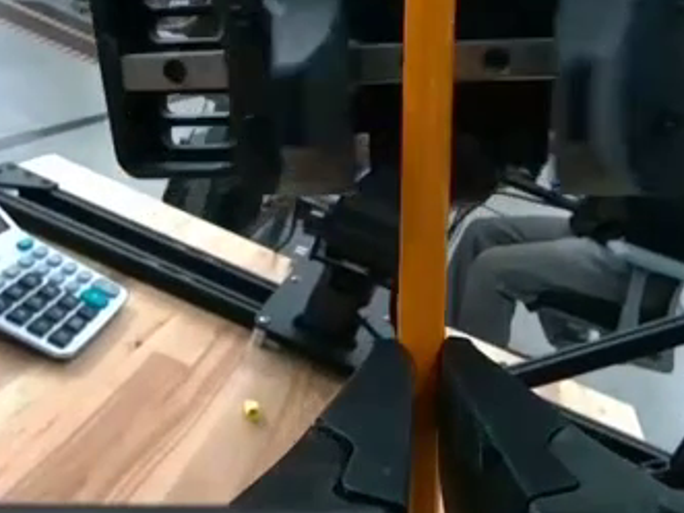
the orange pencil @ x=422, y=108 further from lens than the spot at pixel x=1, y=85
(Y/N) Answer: N
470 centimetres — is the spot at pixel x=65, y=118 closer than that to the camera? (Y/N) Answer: Y
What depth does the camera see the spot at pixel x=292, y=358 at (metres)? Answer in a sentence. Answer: The camera is separated from the spot at pixel x=292, y=358 by 0.632 metres.
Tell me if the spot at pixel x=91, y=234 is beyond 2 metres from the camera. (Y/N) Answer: N
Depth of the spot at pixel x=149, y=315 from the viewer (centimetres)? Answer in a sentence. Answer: The camera sees the spot at pixel x=149, y=315 at a depth of 61.3 centimetres.
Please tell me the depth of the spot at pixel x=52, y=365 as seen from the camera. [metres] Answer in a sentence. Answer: Relative to the camera, the spot at pixel x=52, y=365 sits at a depth of 0.508 metres.
